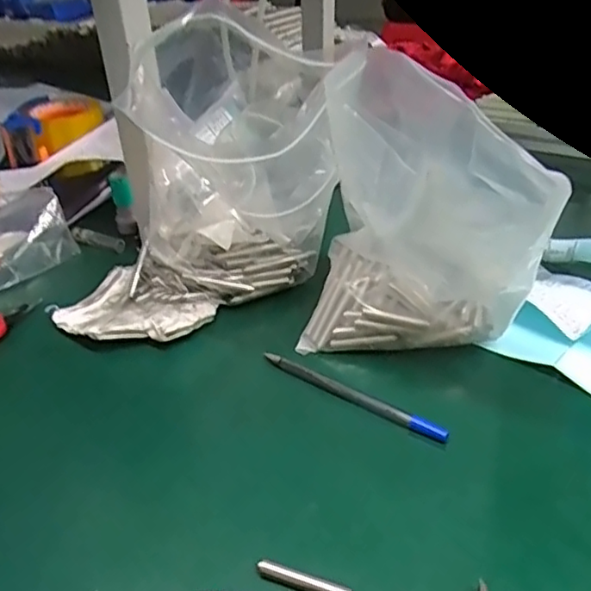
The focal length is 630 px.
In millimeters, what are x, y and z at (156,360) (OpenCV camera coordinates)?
(-108, 51, 485)

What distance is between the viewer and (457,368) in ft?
1.521

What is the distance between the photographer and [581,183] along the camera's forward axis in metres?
0.793

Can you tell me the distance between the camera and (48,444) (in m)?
0.465

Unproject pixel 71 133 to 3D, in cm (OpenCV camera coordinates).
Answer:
(-30.3, -22.0, 84.8)

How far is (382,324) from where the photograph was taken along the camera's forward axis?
0.452 m

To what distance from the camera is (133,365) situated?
48.2 cm

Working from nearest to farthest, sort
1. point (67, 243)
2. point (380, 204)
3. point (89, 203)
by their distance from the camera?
point (380, 204)
point (67, 243)
point (89, 203)

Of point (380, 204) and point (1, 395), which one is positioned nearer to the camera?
point (380, 204)

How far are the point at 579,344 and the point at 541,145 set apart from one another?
41.7 cm

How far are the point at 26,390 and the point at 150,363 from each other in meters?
0.096

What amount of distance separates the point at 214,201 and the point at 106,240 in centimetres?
18.1

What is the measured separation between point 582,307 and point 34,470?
16.76 inches

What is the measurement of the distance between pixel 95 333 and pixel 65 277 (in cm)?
14.9

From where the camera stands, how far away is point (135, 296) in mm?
525

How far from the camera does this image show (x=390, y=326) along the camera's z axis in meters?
0.452

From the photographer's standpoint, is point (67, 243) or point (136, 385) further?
point (67, 243)

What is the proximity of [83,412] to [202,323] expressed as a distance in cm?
11.1

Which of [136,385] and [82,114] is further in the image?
[82,114]

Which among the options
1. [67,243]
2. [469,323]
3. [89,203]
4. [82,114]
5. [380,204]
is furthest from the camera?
[82,114]

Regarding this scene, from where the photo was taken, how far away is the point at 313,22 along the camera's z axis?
2.476ft

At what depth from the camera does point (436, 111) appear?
387mm

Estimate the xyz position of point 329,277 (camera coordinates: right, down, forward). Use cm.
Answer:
(2.7, -1.4, 48.7)
